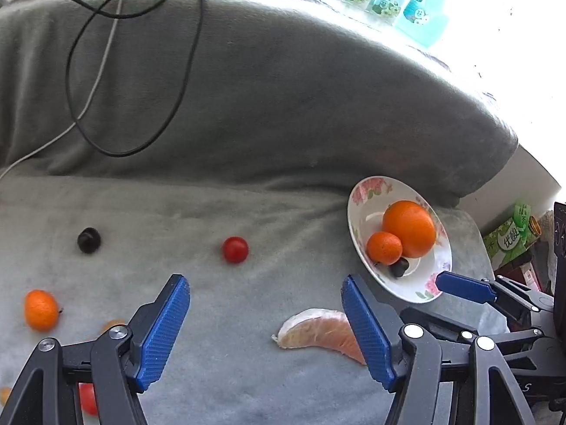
**If the camera photo were rotated 180 degrees, which side of the peeled pomelo segment would the dark grape @ (88, 240) appear on: left or right?**
Right.

**Which side edge of the image does the dark grape @ (88, 240) manage to be nearer to than the red cherry tomato @ (235, 250), left or right?**
Left.

